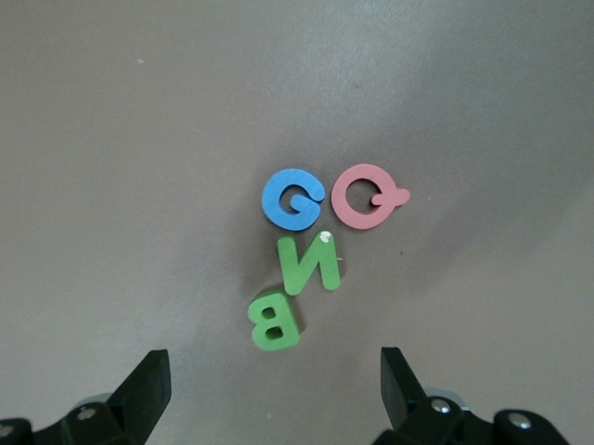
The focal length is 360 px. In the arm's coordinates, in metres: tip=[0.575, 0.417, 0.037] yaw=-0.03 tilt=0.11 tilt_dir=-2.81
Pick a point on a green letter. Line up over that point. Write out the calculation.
Green letter: at (320, 252)
Going straight down, the gripper lands at: (284, 324)
Gap right in the image ≈ 0.019 m
Gap up in the image ≈ 0.041 m
Image right, in the arm's axes = (cos(yaw), sin(yaw)) = (cos(-0.03), sin(-0.03)) = (1.000, -0.030)
Image up, in the arm's axes = (-sin(yaw), cos(yaw)) = (0.030, 1.000)
Move = gap right × image right + gap up × image up = 0.019 × (1.000, -0.030) + 0.041 × (0.030, 1.000) = (0.020, 0.040) m
Goal = tip + move = (0.575, 0.417) + (0.020, 0.040) = (0.595, 0.457) m
Distance to move = √(0.020² + 0.040²) = 0.045 m
Lined up to begin with (within 0.02 m)? 0.045 ≥ 0.02, so no
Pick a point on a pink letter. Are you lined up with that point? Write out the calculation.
Pink letter: at (391, 197)
Going straight down, the gripper lands at: (284, 324)
Gap right in the image ≈ 0.055 m
Gap up in the image ≈ 0.070 m
Image right, in the arm's axes = (cos(yaw), sin(yaw)) = (cos(-0.03), sin(-0.03)) = (1.000, -0.030)
Image up, in the arm's axes = (-sin(yaw), cos(yaw)) = (0.030, 1.000)
Move = gap right × image right + gap up × image up = 0.055 × (1.000, -0.030) + 0.070 × (0.030, 1.000) = (0.057, 0.068) m
Goal = tip + move = (0.575, 0.417) + (0.057, 0.068) = (0.632, 0.485) m
Distance to move = √(0.057² + 0.068²) = 0.089 m
Lined up (within 0.02 m)? 0.089 ≥ 0.02, so no
